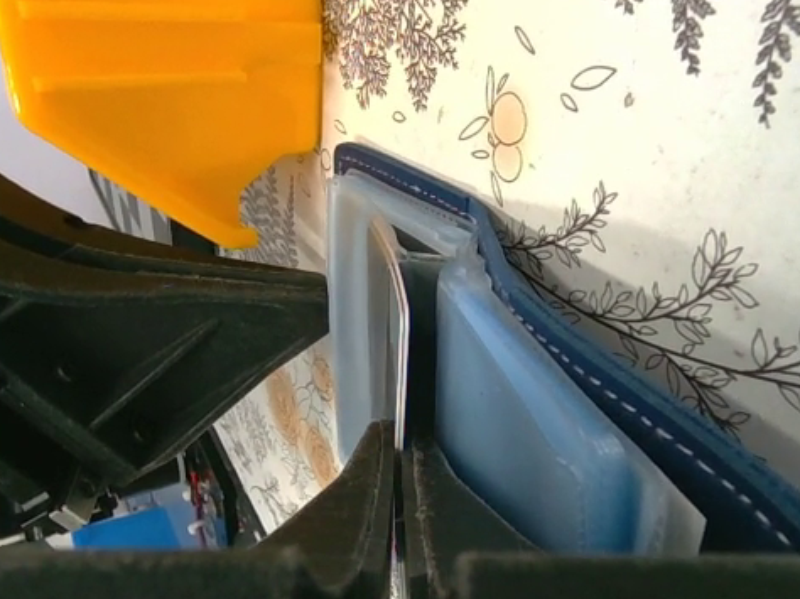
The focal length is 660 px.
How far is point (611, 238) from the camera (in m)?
0.109
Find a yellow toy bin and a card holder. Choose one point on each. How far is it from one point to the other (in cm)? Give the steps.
Yellow toy bin: at (161, 56), depth: about 15.3 cm
Card holder: at (753, 510), depth: about 8.8 cm
Offset in the image plane: about 13.7 cm
Depth offset = 15.3 - 8.8 = 6.5 cm
Straight-line distance = sqrt(offset in the image plane^2 + depth offset^2) = sqrt(13.7^2 + 6.5^2) = 15.2 cm
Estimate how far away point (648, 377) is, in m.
0.107
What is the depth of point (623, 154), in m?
0.103
